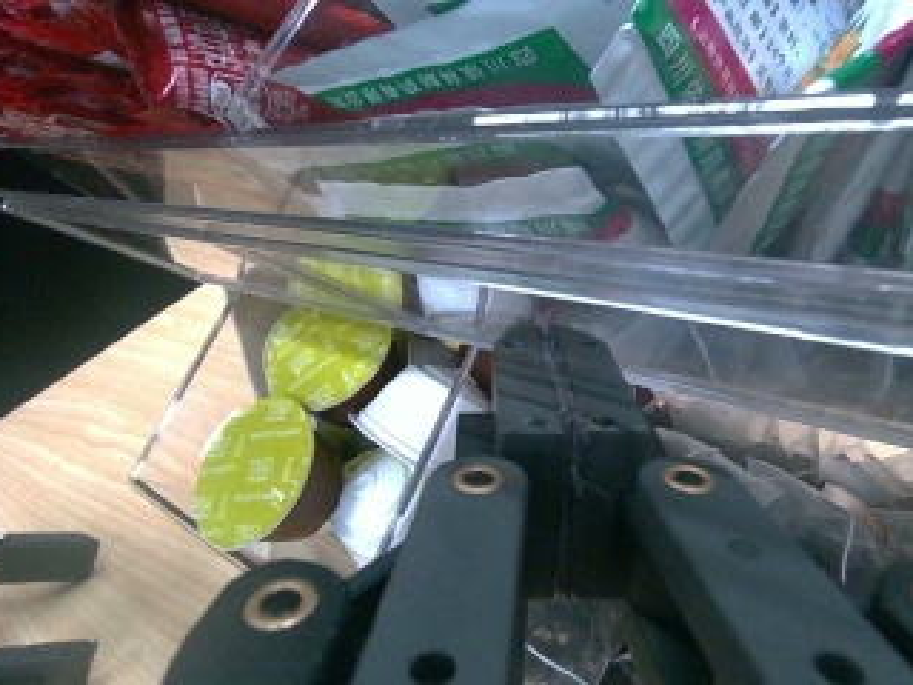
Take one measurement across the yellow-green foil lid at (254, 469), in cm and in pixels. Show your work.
Real size ≈ 5.2 cm
Edge pixels: (234, 545), (275, 396)
Size in pixels = √((275 - 234)² + (545 - 396)²) = 155 px
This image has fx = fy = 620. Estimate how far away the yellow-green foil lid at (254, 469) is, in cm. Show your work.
Distance = focal length × real size / size in pixels = 620 × 5.2 / 155 = 20.8 cm
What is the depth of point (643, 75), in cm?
8.5
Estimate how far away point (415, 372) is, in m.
0.212
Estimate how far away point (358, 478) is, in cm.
21.5
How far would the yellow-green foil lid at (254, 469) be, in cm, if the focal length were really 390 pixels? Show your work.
Distance = focal length × real size / size in pixels = 390 × 5.2 / 155 = 13.1 cm
